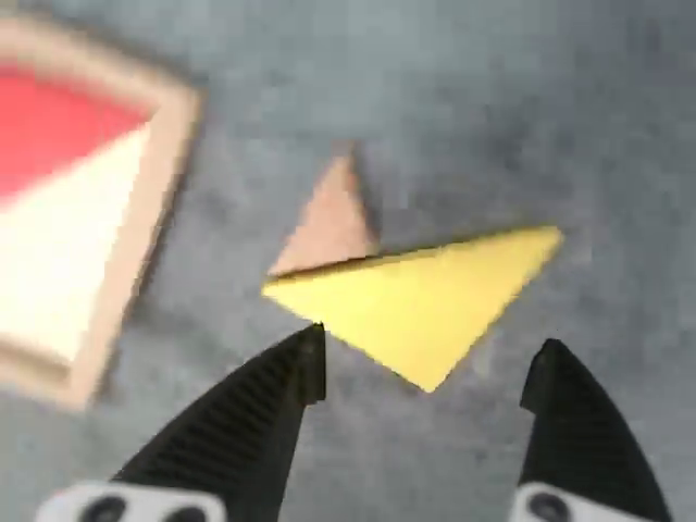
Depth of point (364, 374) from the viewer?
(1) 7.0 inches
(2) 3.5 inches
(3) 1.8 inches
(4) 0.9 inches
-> 1
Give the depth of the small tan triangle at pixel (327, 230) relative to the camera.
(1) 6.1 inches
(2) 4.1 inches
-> 1
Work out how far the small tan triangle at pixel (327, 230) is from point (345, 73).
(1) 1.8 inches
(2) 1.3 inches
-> 1
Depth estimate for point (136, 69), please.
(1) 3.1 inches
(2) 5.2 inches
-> 2
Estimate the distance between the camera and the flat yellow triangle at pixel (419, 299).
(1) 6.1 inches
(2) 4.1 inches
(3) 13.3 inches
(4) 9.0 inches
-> 1
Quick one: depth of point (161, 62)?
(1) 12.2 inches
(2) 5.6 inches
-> 2
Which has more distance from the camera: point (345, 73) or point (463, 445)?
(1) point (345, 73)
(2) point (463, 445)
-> 2
